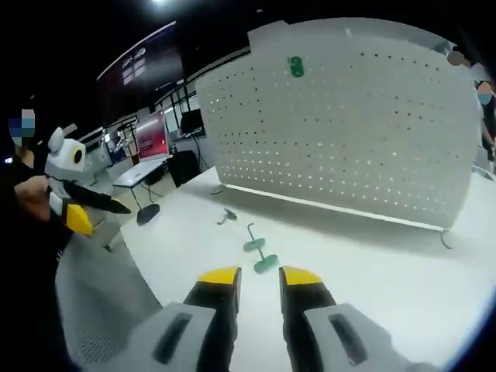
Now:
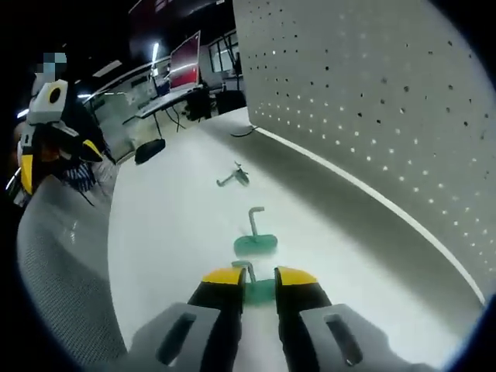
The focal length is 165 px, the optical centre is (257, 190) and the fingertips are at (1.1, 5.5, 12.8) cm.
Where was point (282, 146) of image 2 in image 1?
[251, 194]
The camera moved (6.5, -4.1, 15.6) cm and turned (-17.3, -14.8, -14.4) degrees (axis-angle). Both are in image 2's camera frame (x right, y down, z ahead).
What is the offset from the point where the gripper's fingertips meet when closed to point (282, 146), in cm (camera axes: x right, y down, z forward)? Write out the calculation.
Same point in image 1: (251, 194)
Lens distortion: too large to triangulate
Depth by eye: about 30.6 cm
Right of the camera: about 4.8 cm
Down from the camera: about -8.5 cm
Offset = (right, down, depth) - fingertips = (4.8, -8.5, 30.6) - (1.1, 5.5, 12.8) = (3.7, -14.0, 17.8) cm
Between the fingers? no
